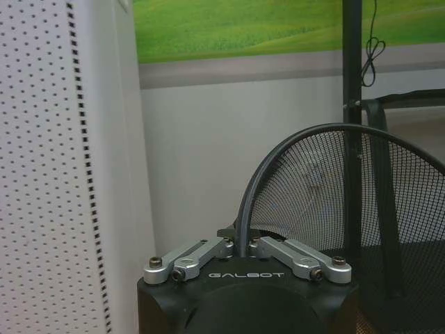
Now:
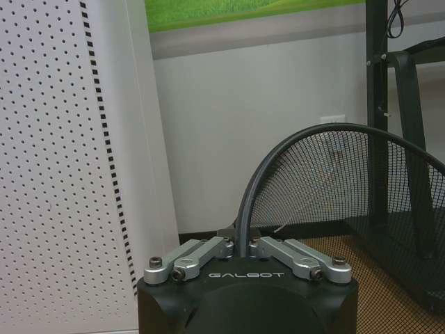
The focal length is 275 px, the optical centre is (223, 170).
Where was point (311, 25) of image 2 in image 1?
[293, 66]
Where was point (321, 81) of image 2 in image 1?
[301, 118]
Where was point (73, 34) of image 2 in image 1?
[63, 76]
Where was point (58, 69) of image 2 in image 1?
[46, 108]
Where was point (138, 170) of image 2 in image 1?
[118, 206]
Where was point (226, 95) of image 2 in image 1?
[210, 127]
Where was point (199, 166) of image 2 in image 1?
[181, 194]
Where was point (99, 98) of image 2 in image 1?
[84, 137]
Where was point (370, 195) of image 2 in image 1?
[345, 229]
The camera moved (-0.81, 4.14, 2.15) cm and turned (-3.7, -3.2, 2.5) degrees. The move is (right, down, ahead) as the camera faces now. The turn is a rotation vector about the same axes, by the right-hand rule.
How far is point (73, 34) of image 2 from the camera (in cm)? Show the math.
Match in image 1: (63, 76)
Lens distortion: small
Corrected for the turn = (63, 76) rotated by (3.7, 3.2, -2.5) degrees = (75, 66)
Parallax in y = 66 - 34 = 32 px
Pixels from centre = 66 - 170 = -104 px
Depth = (focal length × move down - pixels from centre × move ahead) / parallax = (275 × 4.14 - (-104) × 2.15) / 32 = (1138.5 - (-223.6)) / 32 = 1362.1 / 32 = 42.6 cm
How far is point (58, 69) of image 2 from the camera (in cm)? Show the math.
Match in image 1: (46, 108)
Lens distortion: small
Corrected for the turn = (46, 108) rotated by (3.7, 3.2, -2.5) degrees = (62, 99)
Parallax in y = 99 - 69 = 30 px
Pixels from centre = 99 - 170 = -71 px
Depth = (focal length × move down - pixels from centre × move ahead) / parallax = (275 × 4.14 - (-71) × 2.15) / 30 = (1138.5 - (-152.65)) / 30 = 1291.15 / 30 = 43.0 cm
